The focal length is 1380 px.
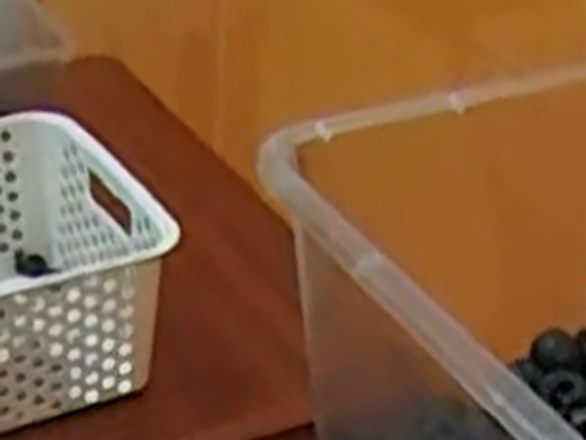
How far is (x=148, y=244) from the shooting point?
0.833 metres

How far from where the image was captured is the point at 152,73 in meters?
1.338

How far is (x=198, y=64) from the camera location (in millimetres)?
1314

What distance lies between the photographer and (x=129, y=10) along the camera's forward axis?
4.163 feet

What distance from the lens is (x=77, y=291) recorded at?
2.590 feet

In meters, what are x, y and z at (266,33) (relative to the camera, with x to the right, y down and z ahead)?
(-0.025, -0.168, 1.267)

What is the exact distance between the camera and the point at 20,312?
0.776 m

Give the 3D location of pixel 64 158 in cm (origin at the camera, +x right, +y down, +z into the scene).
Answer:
(-15.6, -4.2, 94.0)

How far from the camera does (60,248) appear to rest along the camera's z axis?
97.3cm

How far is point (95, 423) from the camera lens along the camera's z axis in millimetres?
848

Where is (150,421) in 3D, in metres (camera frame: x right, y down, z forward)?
(-0.089, 0.126, 0.854)

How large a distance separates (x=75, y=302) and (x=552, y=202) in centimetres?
27.9

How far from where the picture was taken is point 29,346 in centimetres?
80.1
